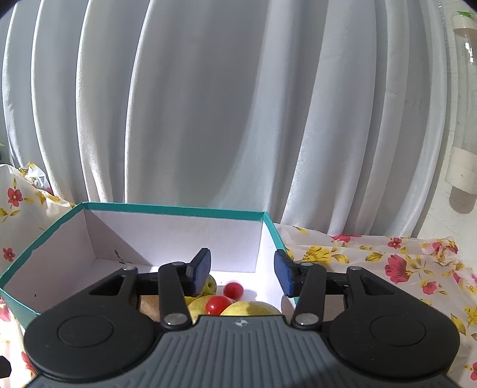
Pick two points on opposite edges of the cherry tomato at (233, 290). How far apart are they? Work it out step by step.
Real span ≈ 2.8 cm
Edge pixels: (224, 286), (243, 295)
Span in pixels = sqrt((243 - 224)^2 + (295 - 286)^2) = 21 px
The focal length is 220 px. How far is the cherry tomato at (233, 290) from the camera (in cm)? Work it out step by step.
Depth = focal length * real span / span in pixels = 220 * 2.8 / 21 = 29.3 cm
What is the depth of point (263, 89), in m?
0.369
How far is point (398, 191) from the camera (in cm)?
46.8
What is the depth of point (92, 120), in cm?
33.8
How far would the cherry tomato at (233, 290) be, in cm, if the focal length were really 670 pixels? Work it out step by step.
Depth = focal length * real span / span in pixels = 670 * 2.8 / 21 = 89.3 cm
